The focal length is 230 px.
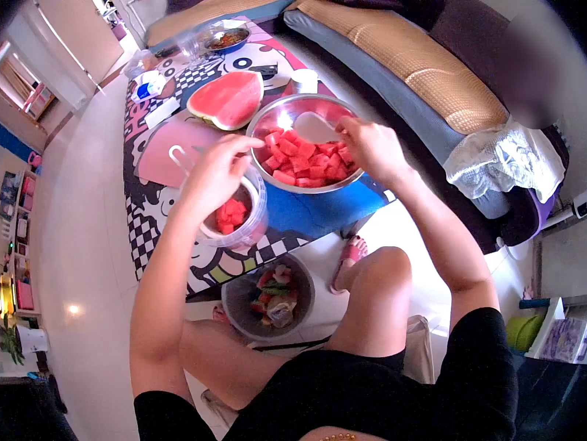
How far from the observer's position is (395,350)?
1.390 ft

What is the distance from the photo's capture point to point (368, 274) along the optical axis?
414mm

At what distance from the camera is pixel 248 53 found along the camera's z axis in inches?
26.51

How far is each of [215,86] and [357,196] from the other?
45.3cm

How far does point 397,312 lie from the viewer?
396 mm

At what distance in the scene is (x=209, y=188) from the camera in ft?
0.848

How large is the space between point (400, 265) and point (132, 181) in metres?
0.712

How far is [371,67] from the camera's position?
0.839m

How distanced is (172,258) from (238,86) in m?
0.434

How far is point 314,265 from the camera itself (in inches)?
32.97

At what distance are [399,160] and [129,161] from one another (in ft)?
2.378

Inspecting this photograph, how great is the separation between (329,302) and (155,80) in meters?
1.068

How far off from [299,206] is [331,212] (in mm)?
68

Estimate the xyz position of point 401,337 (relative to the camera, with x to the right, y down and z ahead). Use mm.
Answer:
(250, 264, 421)

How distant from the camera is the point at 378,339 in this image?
40.8 cm

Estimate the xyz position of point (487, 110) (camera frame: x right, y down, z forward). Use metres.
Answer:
(0.850, -0.482, 0.617)

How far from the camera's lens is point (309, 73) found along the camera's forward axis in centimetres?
51.8

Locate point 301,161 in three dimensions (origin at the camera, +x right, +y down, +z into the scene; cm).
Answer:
(1.6, -11.8, 44.3)
